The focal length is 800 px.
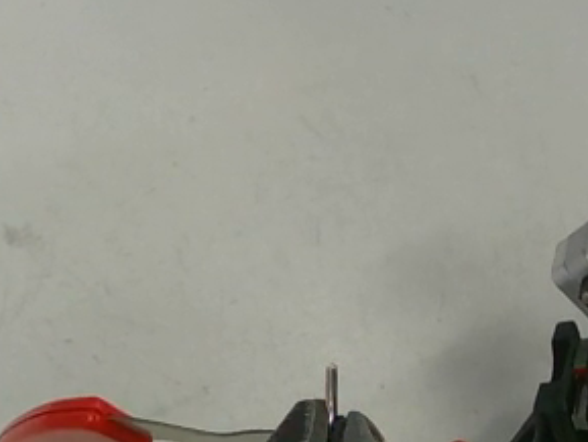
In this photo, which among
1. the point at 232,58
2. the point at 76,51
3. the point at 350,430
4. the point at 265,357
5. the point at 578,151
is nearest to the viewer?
the point at 350,430

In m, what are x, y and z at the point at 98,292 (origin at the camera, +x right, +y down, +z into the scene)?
(-0.112, 0.042, 0.468)

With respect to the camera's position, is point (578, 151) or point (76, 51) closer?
point (76, 51)

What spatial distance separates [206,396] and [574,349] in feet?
0.683

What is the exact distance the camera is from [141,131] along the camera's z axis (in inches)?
20.85

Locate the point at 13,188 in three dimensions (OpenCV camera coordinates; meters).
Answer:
(-0.161, -0.017, 0.480)

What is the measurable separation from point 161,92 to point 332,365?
0.211m

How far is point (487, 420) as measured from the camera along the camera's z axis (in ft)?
1.711

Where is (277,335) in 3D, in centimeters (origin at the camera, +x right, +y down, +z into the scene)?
(-1.0, 7.1, 49.6)

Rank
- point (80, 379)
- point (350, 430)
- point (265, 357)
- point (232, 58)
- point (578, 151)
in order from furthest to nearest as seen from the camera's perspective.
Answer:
point (578, 151) > point (232, 58) > point (265, 357) > point (80, 379) > point (350, 430)

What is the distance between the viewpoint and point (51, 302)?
1.493ft

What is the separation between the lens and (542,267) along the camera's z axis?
60.3cm

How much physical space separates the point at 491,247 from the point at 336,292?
14.0 centimetres

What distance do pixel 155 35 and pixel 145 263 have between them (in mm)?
170

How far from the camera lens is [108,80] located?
1.768 feet

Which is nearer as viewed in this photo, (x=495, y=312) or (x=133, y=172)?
(x=133, y=172)

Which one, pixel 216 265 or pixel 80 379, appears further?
pixel 216 265

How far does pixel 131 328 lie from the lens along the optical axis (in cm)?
46.4

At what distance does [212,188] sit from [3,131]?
0.127 meters

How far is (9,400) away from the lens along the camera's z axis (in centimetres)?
42.2

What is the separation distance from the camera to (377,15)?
661 millimetres

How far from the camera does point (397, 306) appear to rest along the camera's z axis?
1.766ft

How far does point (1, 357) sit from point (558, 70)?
1.729ft
